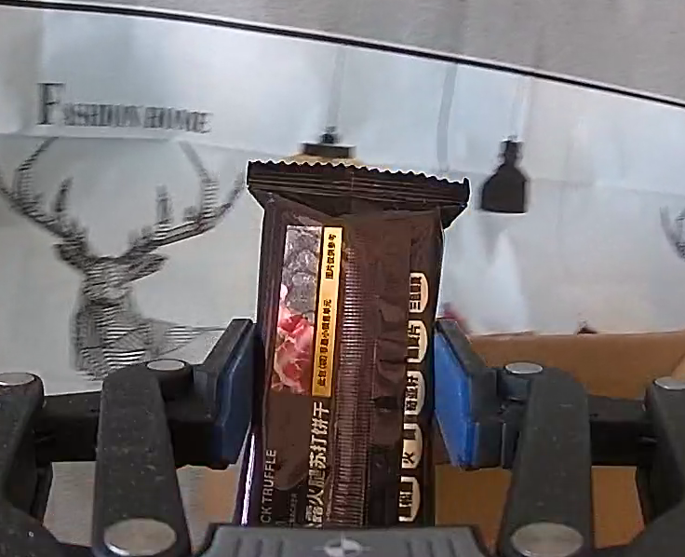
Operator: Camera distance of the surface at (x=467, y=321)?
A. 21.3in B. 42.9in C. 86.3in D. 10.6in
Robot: A
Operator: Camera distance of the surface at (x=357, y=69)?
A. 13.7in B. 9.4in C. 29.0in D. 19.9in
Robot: D
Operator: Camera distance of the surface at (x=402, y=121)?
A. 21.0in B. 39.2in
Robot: A
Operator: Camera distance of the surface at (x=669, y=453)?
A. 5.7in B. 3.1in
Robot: B
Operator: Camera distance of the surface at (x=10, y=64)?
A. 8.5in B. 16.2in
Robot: B
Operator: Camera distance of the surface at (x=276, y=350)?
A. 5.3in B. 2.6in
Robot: A
